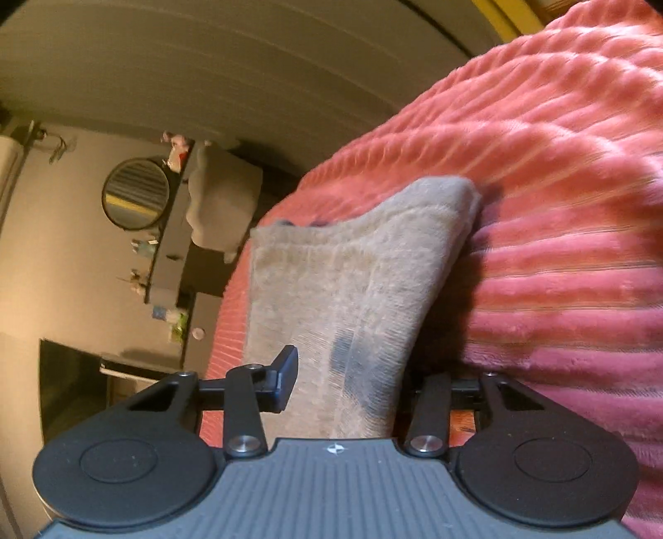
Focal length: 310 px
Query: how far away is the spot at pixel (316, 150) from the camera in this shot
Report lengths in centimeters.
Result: 145.6 cm.
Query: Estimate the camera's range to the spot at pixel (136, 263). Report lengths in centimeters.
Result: Somewhere near 172.6 cm.
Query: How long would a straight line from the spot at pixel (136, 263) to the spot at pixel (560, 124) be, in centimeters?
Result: roughly 216.0 cm
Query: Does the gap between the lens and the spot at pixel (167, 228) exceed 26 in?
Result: yep
